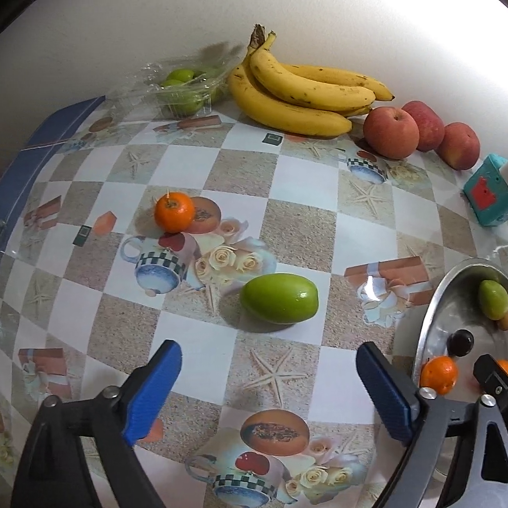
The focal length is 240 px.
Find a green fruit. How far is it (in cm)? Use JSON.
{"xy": [283, 299], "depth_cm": 16.2}
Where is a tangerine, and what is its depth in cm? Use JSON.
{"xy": [439, 374], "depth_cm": 14.8}
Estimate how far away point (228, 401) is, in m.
0.165
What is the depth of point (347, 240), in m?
0.212
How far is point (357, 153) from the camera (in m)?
0.255
